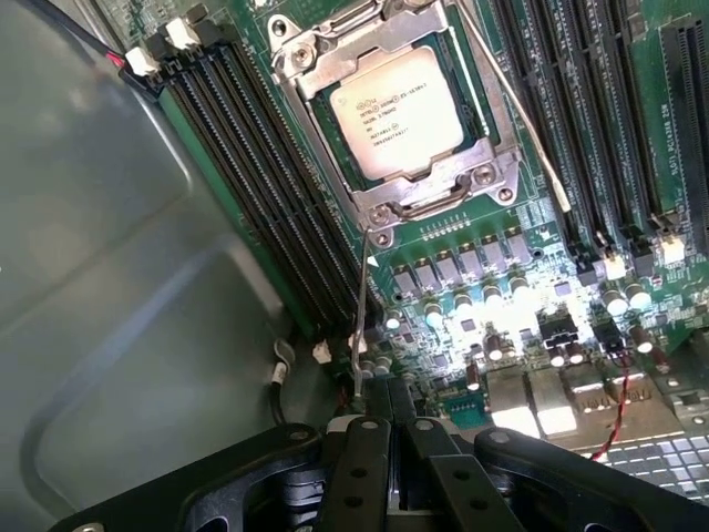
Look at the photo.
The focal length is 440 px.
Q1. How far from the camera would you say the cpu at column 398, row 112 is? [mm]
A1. Roughly 165mm.

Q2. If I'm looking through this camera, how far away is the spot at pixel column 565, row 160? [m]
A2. Roughly 0.169m.

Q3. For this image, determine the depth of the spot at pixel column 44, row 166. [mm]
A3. Roughly 132mm.

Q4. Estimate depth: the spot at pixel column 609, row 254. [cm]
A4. Roughly 17.3cm.

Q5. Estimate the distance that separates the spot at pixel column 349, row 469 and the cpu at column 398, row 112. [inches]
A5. Roughly 5.1in.

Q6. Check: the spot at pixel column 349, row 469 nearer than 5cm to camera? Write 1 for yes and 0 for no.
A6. 0

